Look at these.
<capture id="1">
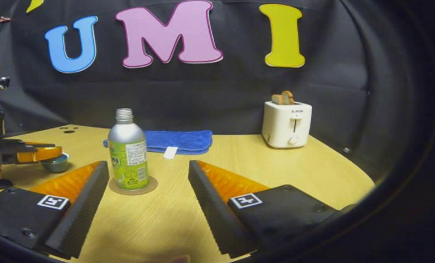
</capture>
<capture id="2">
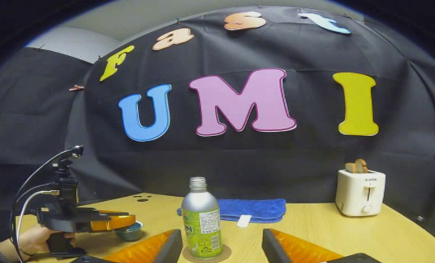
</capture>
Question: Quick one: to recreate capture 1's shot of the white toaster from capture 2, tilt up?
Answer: no

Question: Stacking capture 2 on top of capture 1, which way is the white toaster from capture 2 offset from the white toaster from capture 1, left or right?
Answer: right

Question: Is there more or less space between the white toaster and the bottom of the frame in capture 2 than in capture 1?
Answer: less

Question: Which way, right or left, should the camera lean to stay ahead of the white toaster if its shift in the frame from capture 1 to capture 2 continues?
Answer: right

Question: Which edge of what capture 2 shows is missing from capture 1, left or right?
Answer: left

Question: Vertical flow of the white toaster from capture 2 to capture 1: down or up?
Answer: up

